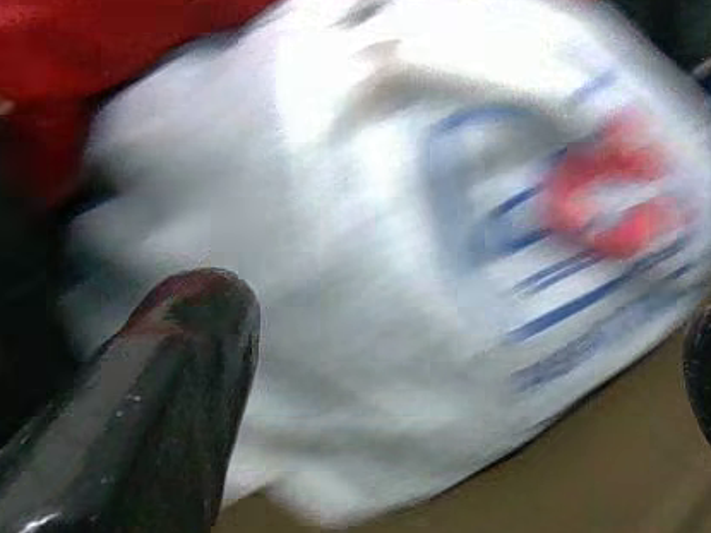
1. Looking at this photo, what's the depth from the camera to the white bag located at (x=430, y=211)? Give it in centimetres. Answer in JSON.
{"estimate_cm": 28}
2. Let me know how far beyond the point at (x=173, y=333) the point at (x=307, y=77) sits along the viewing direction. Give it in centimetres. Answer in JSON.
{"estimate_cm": 22}
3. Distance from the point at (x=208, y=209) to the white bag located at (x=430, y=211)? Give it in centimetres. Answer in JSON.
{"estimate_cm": 10}
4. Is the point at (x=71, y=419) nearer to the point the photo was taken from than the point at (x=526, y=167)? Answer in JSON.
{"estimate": true}
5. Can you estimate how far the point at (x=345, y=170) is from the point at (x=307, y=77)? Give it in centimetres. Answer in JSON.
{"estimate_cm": 5}
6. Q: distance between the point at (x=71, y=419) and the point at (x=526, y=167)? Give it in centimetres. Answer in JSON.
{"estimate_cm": 25}
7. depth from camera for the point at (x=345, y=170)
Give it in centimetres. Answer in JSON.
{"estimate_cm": 28}
